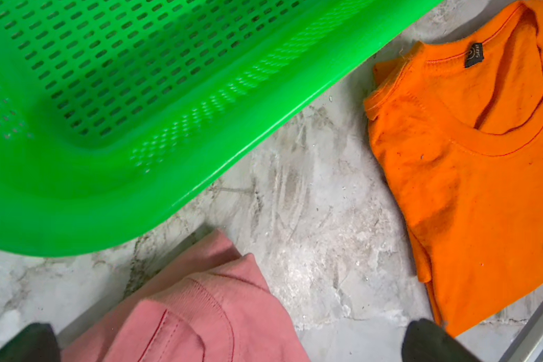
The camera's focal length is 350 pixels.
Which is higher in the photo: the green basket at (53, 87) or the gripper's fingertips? the green basket at (53, 87)
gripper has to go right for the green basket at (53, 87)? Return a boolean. false
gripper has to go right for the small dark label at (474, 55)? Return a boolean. true
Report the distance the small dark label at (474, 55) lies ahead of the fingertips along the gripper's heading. 23.3 cm
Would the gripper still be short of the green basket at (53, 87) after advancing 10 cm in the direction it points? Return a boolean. true
